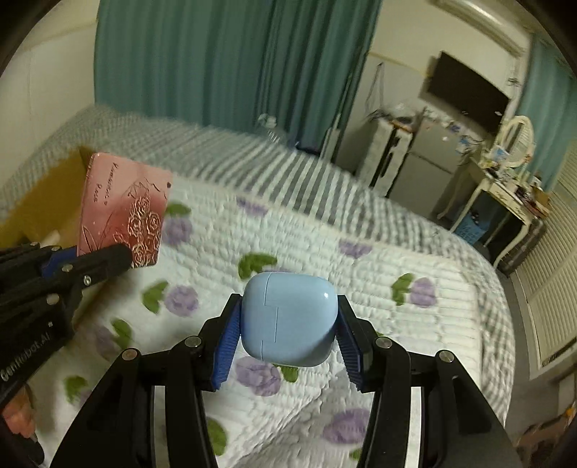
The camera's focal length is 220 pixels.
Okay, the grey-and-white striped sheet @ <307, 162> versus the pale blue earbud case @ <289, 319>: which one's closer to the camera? The pale blue earbud case, by the look of it.
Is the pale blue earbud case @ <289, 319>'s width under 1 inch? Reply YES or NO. NO
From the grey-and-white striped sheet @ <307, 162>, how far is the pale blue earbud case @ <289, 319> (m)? Approximately 0.357 metres.
